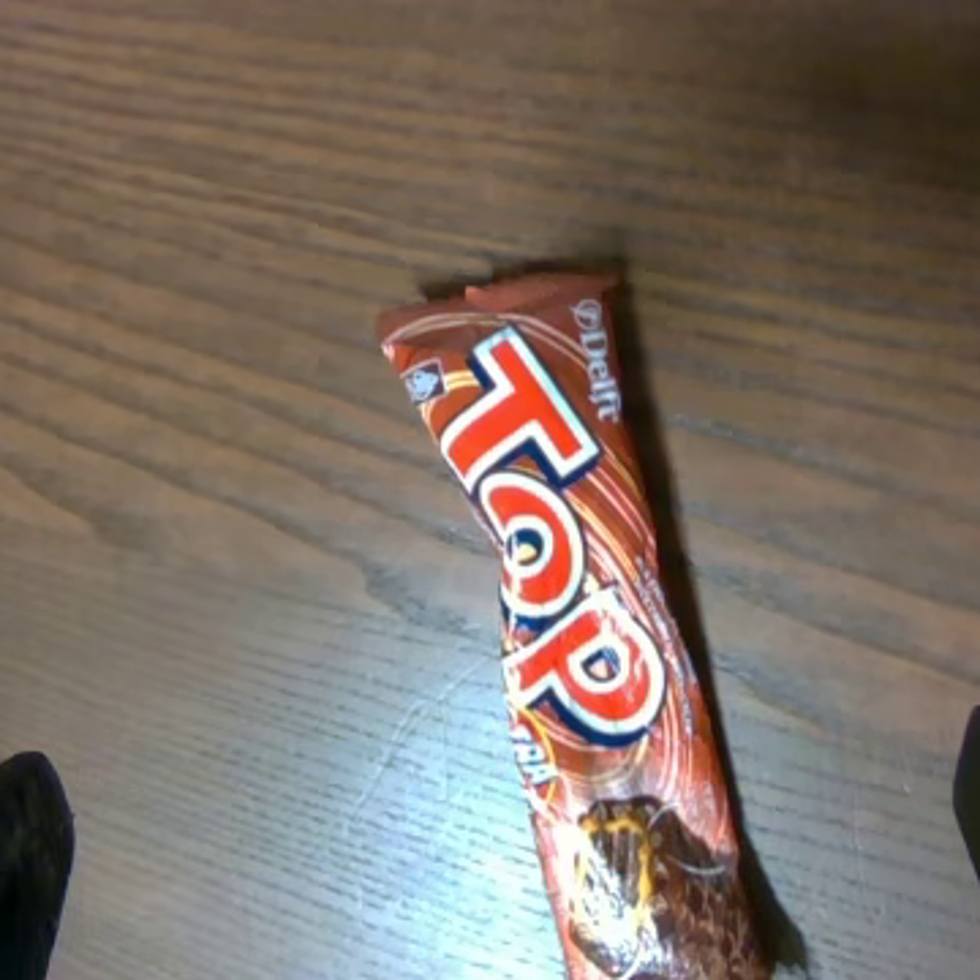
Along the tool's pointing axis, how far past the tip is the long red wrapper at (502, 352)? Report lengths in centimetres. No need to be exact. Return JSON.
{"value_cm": 10}
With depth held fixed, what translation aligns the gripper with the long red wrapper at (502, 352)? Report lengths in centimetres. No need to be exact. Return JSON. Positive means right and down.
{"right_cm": 0, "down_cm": -2}
